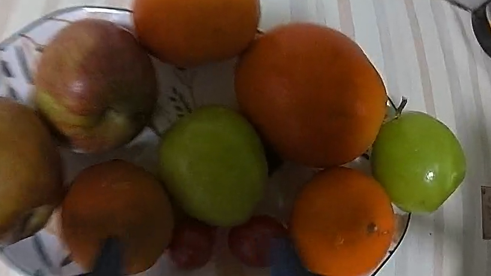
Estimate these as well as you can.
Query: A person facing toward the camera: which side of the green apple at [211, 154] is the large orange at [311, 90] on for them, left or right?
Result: Left.
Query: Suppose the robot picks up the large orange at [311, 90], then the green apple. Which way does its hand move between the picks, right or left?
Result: Left.
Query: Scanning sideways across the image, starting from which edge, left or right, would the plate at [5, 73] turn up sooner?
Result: Left.
